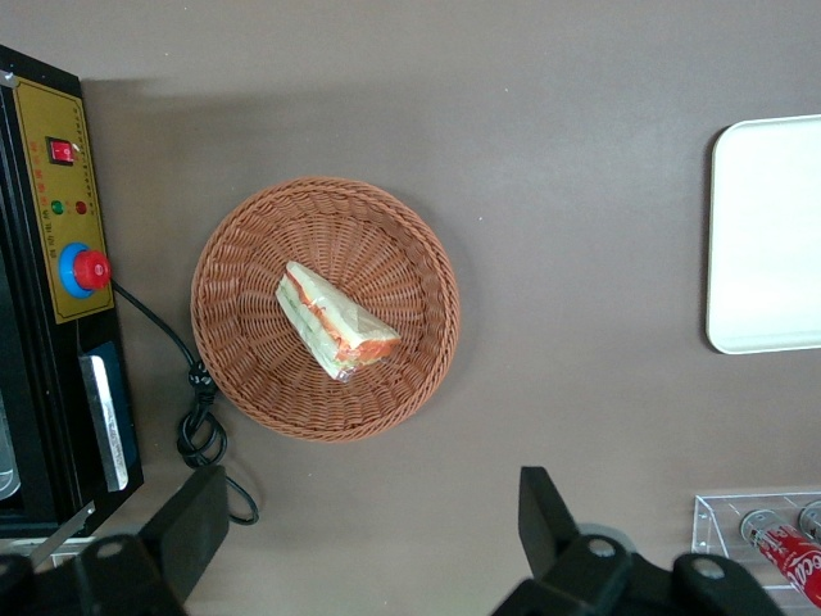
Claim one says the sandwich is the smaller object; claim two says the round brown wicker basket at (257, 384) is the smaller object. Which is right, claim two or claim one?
Claim one
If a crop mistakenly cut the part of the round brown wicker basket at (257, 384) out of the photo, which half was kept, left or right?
Right
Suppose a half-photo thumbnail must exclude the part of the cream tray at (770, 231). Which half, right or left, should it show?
Left
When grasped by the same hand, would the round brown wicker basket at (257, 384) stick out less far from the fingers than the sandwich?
No
